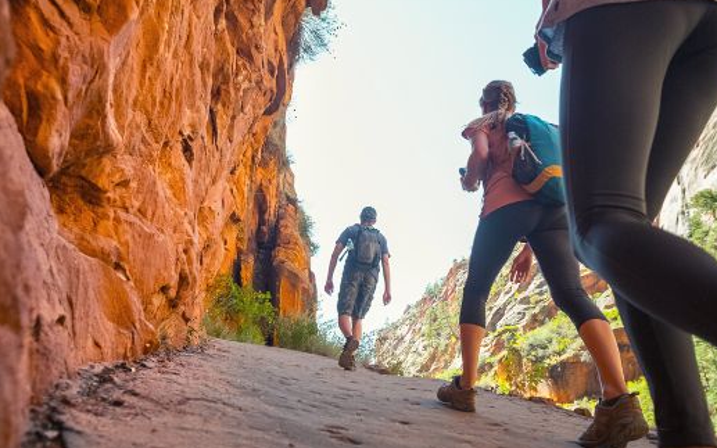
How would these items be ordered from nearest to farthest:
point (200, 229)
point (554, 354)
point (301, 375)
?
point (301, 375) → point (200, 229) → point (554, 354)

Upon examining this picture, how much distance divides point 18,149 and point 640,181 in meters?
1.46

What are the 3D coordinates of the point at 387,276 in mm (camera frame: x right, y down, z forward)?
(496, 823, 8275)

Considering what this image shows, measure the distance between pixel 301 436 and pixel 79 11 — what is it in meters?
1.71

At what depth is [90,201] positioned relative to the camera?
266 centimetres

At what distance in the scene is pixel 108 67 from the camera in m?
2.20

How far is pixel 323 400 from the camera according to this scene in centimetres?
277

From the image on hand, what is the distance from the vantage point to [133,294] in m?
2.71

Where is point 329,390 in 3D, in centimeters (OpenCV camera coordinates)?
(-17, 102, 329)

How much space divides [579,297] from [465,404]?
993mm

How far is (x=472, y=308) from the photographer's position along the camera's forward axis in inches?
124

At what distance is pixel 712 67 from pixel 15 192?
1801mm

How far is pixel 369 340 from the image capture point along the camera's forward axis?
28.4 m

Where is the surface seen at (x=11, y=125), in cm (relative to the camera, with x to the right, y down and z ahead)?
(-81, -24, 125)

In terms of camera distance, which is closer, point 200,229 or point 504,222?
point 504,222

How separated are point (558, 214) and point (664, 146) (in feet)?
4.66

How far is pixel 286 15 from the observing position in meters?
9.03

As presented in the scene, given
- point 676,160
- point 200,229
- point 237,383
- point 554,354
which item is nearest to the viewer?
point 676,160

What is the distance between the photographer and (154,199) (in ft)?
11.1

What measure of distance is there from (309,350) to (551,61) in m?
9.56

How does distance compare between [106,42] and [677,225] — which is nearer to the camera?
[106,42]

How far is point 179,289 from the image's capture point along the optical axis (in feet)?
13.5

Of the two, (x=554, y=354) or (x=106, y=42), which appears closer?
(x=106, y=42)
